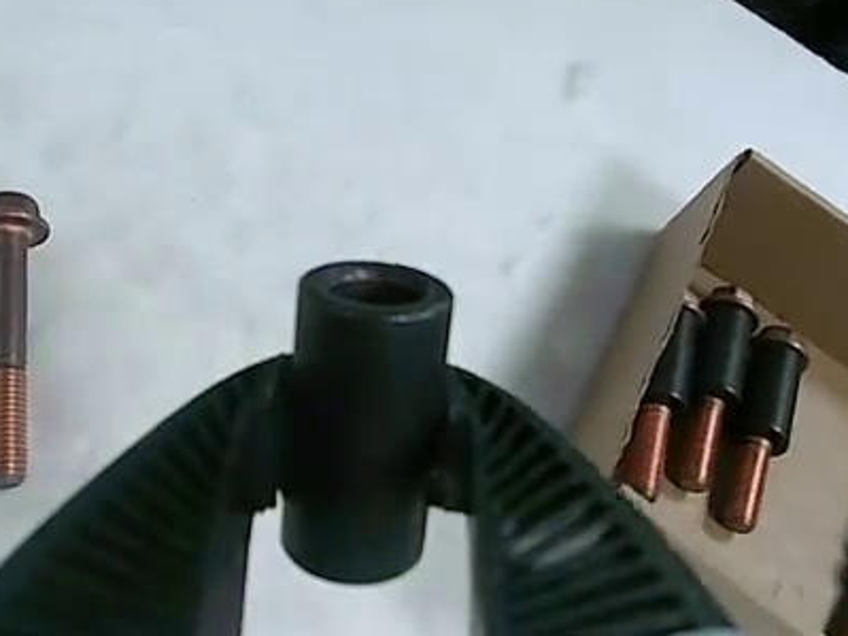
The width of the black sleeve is 2.1 centimetres.
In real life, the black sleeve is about 4.2 centimetres long.
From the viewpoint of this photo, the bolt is 23.4 centimetres away.
